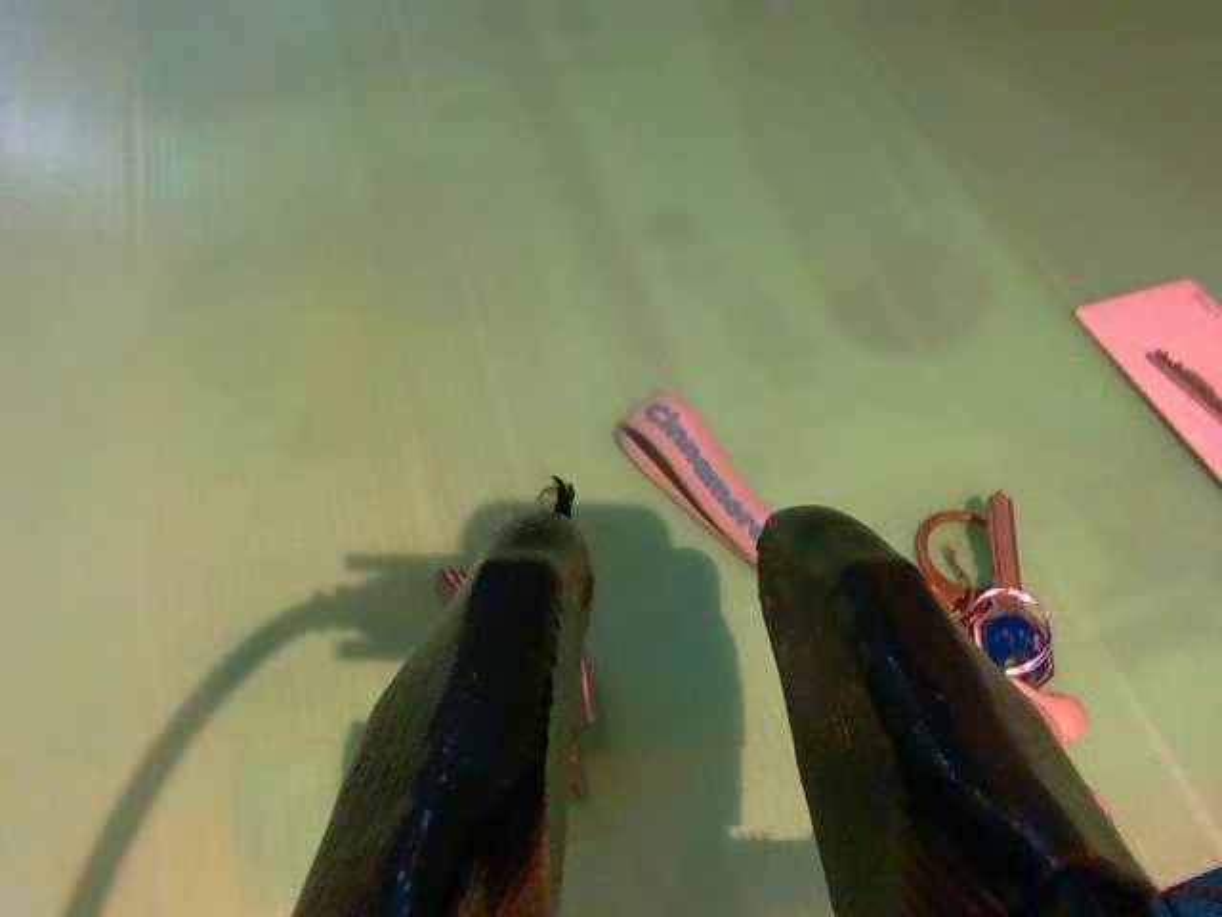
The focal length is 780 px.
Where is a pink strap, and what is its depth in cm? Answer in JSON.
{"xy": [697, 470], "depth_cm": 19.1}
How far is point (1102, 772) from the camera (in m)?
0.179
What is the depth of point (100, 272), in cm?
22.2
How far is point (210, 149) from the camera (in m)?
0.250
